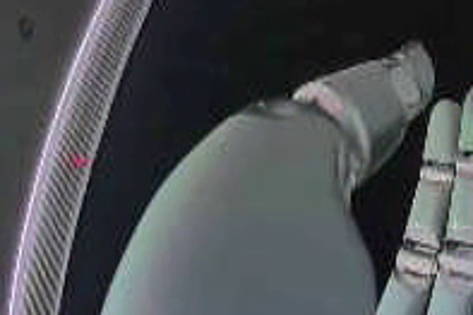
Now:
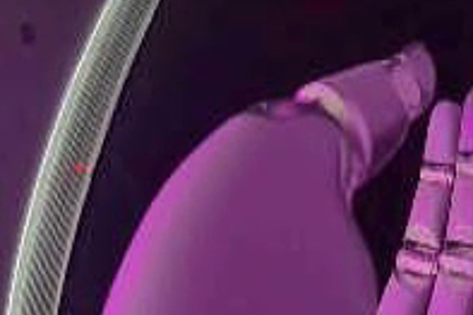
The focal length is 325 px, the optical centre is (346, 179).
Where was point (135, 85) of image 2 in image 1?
[133, 77]
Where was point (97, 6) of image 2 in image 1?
[94, 0]
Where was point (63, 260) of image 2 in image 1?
[64, 257]
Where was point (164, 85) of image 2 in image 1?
[162, 76]
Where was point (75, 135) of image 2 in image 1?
[74, 130]
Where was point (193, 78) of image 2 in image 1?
[191, 68]
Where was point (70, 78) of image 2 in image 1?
[68, 72]
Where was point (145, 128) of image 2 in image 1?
[144, 120]
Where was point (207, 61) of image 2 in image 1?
[205, 51]
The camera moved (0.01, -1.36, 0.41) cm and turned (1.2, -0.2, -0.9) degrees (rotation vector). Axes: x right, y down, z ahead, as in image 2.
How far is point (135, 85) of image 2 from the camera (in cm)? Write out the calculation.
Same point in image 1: (133, 77)
Lens distortion: too large to triangulate
Depth by eye ≈ 122.4 cm
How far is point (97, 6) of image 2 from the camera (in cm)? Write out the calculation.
Same point in image 1: (94, 0)
Lens distortion: too large to triangulate
Depth by eye ≈ 119.7 cm
